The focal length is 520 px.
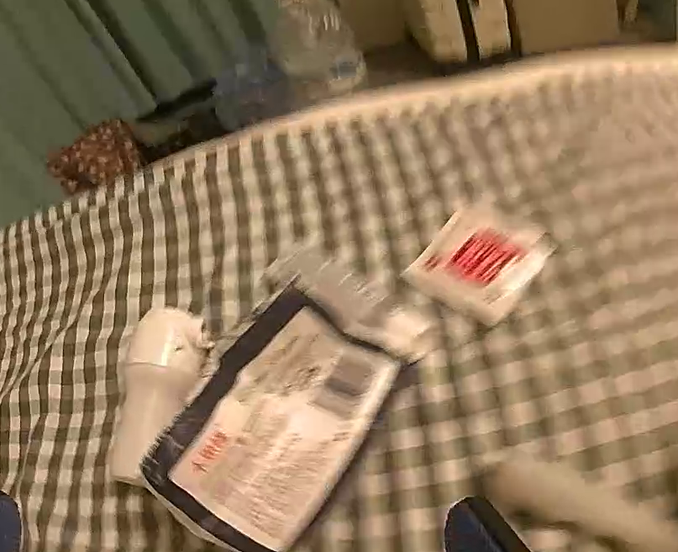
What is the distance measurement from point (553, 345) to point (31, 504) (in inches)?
12.23

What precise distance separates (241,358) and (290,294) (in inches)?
1.41

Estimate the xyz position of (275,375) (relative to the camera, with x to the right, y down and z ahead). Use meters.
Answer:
(-0.028, 0.044, 0.228)

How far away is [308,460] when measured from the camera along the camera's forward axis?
22.3 cm

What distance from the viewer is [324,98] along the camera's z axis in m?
1.44

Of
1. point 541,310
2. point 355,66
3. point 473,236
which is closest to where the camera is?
point 541,310

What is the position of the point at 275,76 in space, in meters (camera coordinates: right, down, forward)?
(-0.162, -0.585, 1.440)

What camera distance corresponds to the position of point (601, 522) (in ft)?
0.60

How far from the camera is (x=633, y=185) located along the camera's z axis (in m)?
0.28

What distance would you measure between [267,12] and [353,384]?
1875mm

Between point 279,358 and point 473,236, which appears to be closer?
point 279,358

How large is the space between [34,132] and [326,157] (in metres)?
1.37

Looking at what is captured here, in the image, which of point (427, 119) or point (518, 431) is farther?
point (427, 119)

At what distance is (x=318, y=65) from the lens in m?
1.37

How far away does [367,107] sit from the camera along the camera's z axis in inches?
15.38

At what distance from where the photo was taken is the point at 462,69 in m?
1.56

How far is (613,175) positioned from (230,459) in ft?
0.90

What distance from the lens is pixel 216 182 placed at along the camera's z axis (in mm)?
376

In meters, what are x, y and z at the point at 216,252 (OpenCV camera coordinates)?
(-0.081, -0.016, 0.339)

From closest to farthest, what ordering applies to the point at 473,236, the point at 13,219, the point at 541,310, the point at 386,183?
1. the point at 541,310
2. the point at 473,236
3. the point at 386,183
4. the point at 13,219

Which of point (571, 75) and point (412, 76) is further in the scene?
point (412, 76)

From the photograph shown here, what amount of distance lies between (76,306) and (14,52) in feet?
4.70

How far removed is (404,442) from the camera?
9.18 inches
